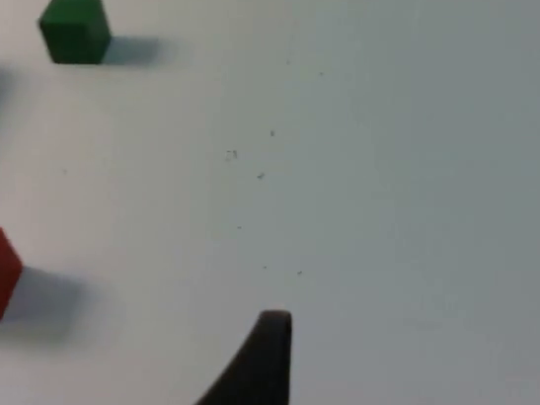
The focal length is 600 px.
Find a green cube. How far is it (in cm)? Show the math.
Position in the image: (73, 28)
Endpoints: (40, 29), (110, 29)
Apparent size = 110 − 40 = 70 px
Actual size ≈ 6.9 cm
Depth = focal length × actual size ÷ apparent size = 600 × 6.9 ÷ 70 = 59.1 cm
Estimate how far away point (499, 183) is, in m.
0.526
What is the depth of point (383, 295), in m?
0.451
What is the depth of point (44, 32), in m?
0.609
